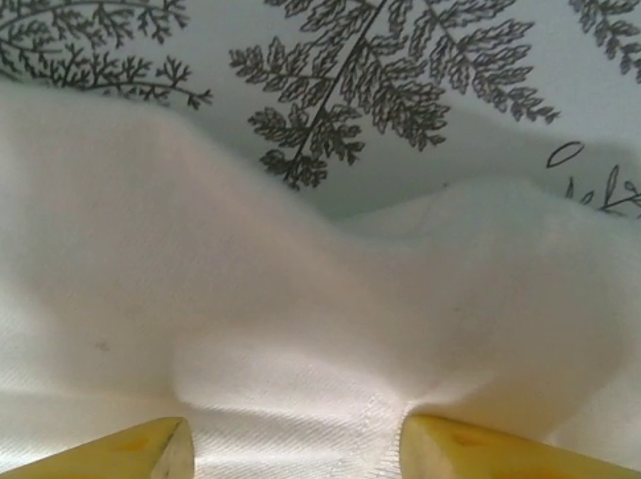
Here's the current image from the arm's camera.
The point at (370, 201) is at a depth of 3.0 inches.
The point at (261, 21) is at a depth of 2.6 inches.
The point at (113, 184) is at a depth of 2.9 inches.
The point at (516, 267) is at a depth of 3.0 inches.
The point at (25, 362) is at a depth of 3.4 inches.
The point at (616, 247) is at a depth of 2.9 inches.
